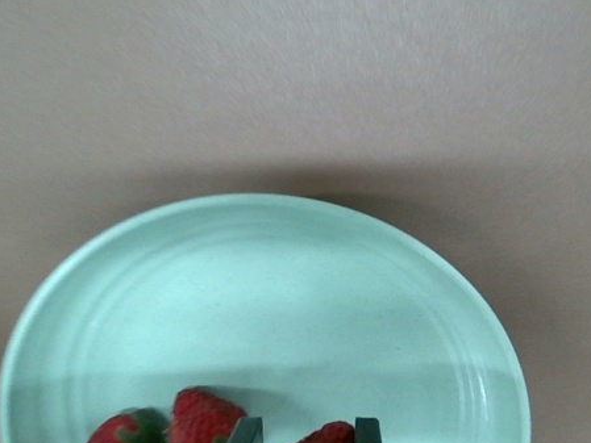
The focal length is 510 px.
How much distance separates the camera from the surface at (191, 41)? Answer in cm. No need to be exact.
Approx. 18 cm.

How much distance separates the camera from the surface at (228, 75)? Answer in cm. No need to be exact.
Approx. 18 cm.

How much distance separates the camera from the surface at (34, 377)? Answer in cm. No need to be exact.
Approx. 19 cm.

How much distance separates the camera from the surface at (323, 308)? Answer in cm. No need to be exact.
Approx. 19 cm.

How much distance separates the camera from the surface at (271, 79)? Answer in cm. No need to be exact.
Approx. 18 cm.

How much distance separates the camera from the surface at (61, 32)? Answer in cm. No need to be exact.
Approx. 19 cm.

